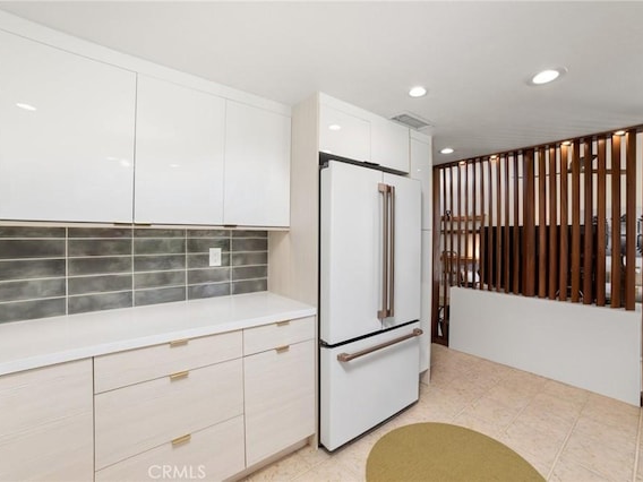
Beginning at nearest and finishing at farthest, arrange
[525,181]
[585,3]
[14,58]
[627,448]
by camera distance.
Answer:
[585,3] < [14,58] < [627,448] < [525,181]

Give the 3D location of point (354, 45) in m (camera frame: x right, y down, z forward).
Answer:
(0.17, -0.99, 1.56)

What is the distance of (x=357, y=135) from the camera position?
2.26 meters

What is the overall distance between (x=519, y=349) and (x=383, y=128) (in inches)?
109

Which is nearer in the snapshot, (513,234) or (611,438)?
(611,438)

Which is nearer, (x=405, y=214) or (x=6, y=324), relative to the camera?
(x=6, y=324)

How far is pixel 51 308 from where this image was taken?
182cm

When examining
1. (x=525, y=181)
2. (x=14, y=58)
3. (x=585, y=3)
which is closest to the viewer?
(x=585, y=3)

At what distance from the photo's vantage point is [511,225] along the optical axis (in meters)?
3.44

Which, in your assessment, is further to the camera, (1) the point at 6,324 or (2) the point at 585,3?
(1) the point at 6,324

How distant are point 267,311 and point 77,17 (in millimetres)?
1706

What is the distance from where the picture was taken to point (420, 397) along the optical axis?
272 centimetres

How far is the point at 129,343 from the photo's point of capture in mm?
1449

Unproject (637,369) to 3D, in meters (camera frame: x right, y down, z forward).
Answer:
(2.69, 1.09, 2.49)

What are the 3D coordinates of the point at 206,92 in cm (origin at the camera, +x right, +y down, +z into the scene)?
(-70, -92, 195)

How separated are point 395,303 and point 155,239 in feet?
5.80

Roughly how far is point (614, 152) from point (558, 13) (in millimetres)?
2158

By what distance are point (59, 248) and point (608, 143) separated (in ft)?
14.5

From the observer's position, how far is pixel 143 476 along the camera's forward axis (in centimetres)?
151

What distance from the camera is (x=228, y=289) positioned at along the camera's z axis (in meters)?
2.44

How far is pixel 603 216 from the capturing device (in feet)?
8.75

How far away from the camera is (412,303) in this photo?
8.18ft

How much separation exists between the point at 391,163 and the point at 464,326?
2.41 meters
